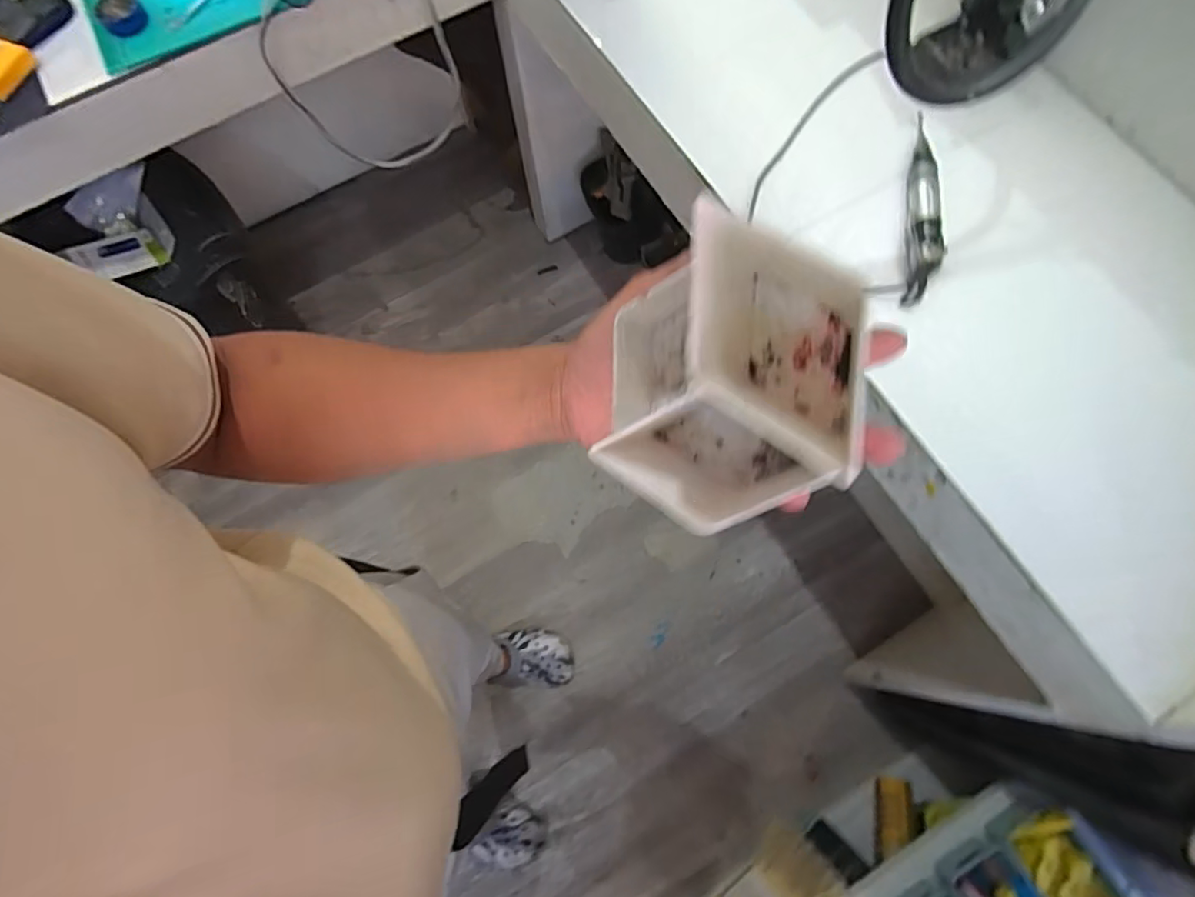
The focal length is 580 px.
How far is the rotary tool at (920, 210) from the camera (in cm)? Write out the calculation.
Edges: (921, 112), (912, 306)
Real span across the view ≈ 22.6 cm
Span in pixels = √((921 - 912)² + (306 - 112)²) = 194 px
Depth = focal length · real span / span in pixels = 580 · 22.6 / 194 = 67.6 cm
